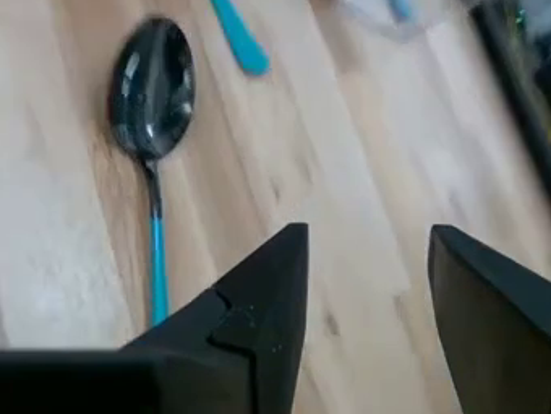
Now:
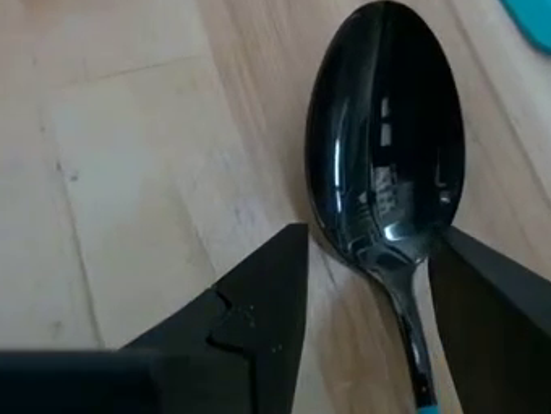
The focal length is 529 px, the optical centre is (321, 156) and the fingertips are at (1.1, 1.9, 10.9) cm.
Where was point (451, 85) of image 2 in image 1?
[193, 74]
